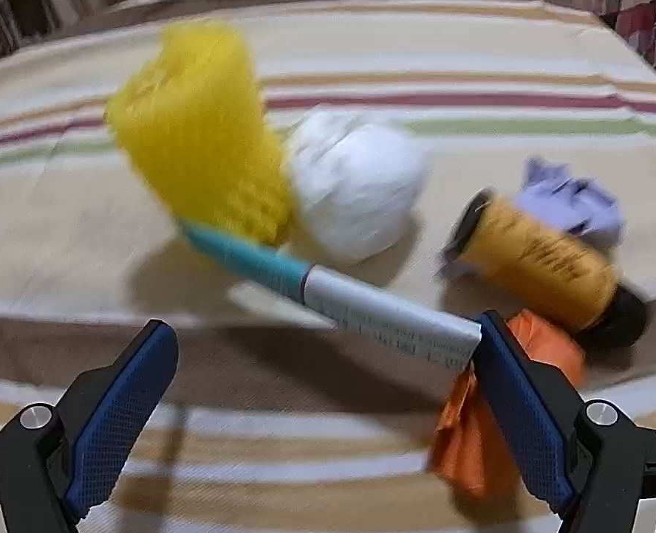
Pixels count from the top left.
The estimated distance from the orange-labelled bottle near (545,263) to the white paper ball near (360,190) is 6.0 centimetres.
Between the orange-labelled bottle near (545,263) and the striped tablecloth near (21,227), the object deeper in the scene is the striped tablecloth.
The distance from the striped tablecloth near (21,227) to the spot at pixel (98,85) is 11.4 centimetres.
Looking at the orange wrapper near (471,441) and the white paper ball near (360,190), what sits nearer the lens is the orange wrapper.
